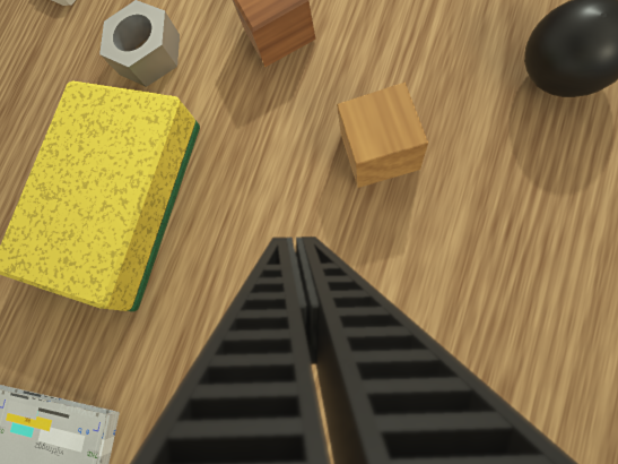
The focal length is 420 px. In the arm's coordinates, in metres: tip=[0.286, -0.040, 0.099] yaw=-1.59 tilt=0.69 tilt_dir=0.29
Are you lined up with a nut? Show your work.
Nut: pixel (135, 33)
Going straight down, the gripper lands at: (323, 290)
Error right in the image ≈ -0.102 m
Error up in the image ≈ 0.157 m
Image right, in the arm's axes = (cos(yaw), sin(yaw)) = (cos(-1.59), sin(-1.59)) = (-0.019, -1.000)
Image up, in the arm's axes = (-sin(yaw), cos(yaw)) = (1.000, -0.019)
Move = error right × image right + error up × image up = -0.102 × (-0.019, -1.000) + 0.157 × (1.000, -0.019) = (0.159, 0.099) m
Target = tip + move = (0.286, -0.040) + (0.159, 0.099) = (0.445, 0.059) m
Distance to move = √(0.159² + 0.099²) = 0.187 m
Lined up (within 0.02 m)? 0.187 ≥ 0.02, so no
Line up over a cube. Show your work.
Cube: pixel (382, 135)
Going straight down, the gripper lands at: (323, 290)
Error right in the image ≈ 0.033 m
Error up in the image ≈ 0.060 m
Image right, in the arm's axes = (cos(yaw), sin(yaw)) = (cos(-1.59), sin(-1.59)) = (-0.019, -1.000)
Image up, in the arm's axes = (-sin(yaw), cos(yaw)) = (1.000, -0.019)
Move = error right × image right + error up × image up = 0.033 × (-0.019, -1.000) + 0.060 × (1.000, -0.019) = (0.059, -0.034) m
Target = tip + move = (0.286, -0.040) + (0.059, -0.034) = (0.345, -0.074) m
Distance to move = √(0.059² + (-0.034)²) = 0.068 m
Lined up to begin with (within 0.02 m)? 0.068 ≥ 0.02, so no
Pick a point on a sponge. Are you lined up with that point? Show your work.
Sponge: pixel (99, 196)
Going straight down, the gripper lands at: (323, 290)
Error right in the image ≈ -0.101 m
Error up in the image ≈ 0.047 m
Image right, in the arm's axes = (cos(yaw), sin(yaw)) = (cos(-1.59), sin(-1.59)) = (-0.019, -1.000)
Image up, in the arm's axes = (-sin(yaw), cos(yaw)) = (1.000, -0.019)
Move = error right × image right + error up × image up = -0.101 × (-0.019, -1.000) + 0.047 × (1.000, -0.019) = (0.049, 0.100) m
Target = tip + move = (0.286, -0.040) + (0.049, 0.100) = (0.335, 0.060) m
Distance to move = √(0.049² + 0.100²) = 0.111 m
Lined up (within 0.02 m)? 0.111 ≥ 0.02, so no
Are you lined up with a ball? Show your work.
Ball: pixel (579, 46)
Going straight down, the gripper lands at: (323, 290)
Error right in the image ≈ 0.108 m
Error up in the image ≈ 0.084 m
Image right, in the arm's axes = (cos(yaw), sin(yaw)) = (cos(-1.59), sin(-1.59)) = (-0.019, -1.000)
Image up, in the arm's axes = (-sin(yaw), cos(yaw)) = (1.000, -0.019)
Move = error right × image right + error up × image up = 0.108 × (-0.019, -1.000) + 0.084 × (1.000, -0.019) = (0.082, -0.110) m
Target = tip + move = (0.286, -0.040) + (0.082, -0.110) = (0.368, -0.150) m
Distance to move = √(0.082² + (-0.110)²) = 0.137 m
Lined up (within 0.02 m)? 0.137 ≥ 0.02, so no
